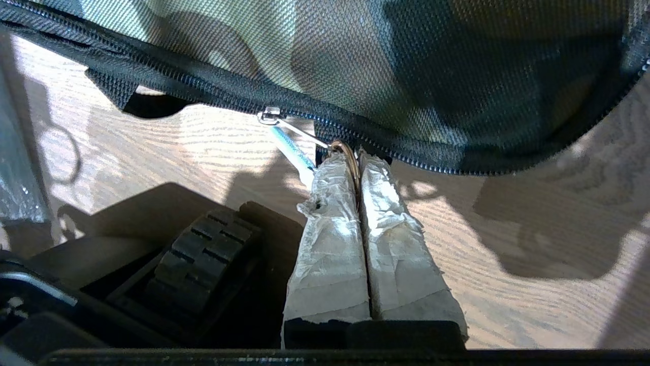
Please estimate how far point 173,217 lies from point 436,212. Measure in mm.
Around 324 mm.
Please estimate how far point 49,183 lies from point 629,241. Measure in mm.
Around 704 mm.
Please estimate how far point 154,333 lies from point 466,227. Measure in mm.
Around 272 mm.
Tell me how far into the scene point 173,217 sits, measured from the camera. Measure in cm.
Around 42.3 cm.
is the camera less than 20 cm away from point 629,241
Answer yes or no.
No.
